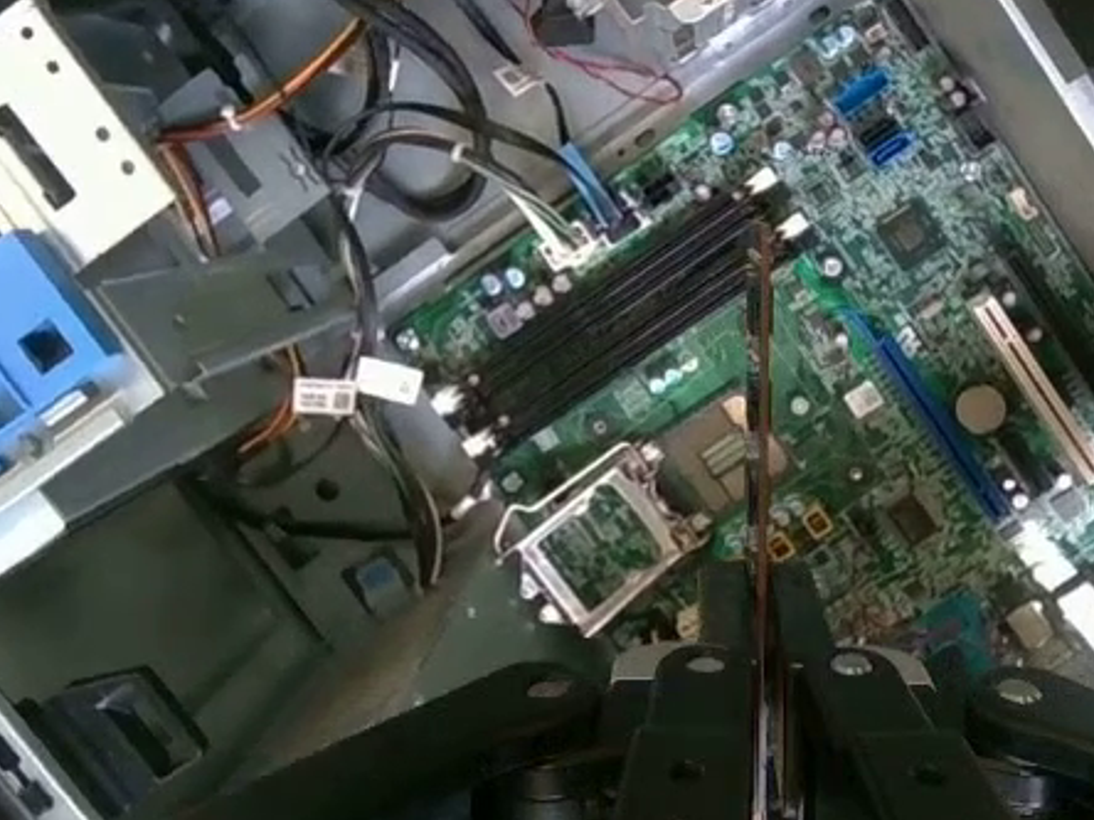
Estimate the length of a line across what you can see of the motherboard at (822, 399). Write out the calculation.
Physical size ≈ 24.8 cm
Opposite edges: (539, 598), (1058, 234)
Size in pixels = √((1058 - 539)² + (598 - 234)²) = 634 px
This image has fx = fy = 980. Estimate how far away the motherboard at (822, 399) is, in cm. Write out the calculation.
Depth = focal length × physical size / size in pixels = 980 × 24.8 / 634 = 38.3 cm
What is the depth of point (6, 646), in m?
0.269
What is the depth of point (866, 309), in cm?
38.8
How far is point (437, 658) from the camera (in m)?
0.302
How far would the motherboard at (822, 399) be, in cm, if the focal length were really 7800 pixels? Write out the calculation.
Depth = focal length × physical size / size in pixels = 7800 × 24.8 / 634 = 305.1 cm
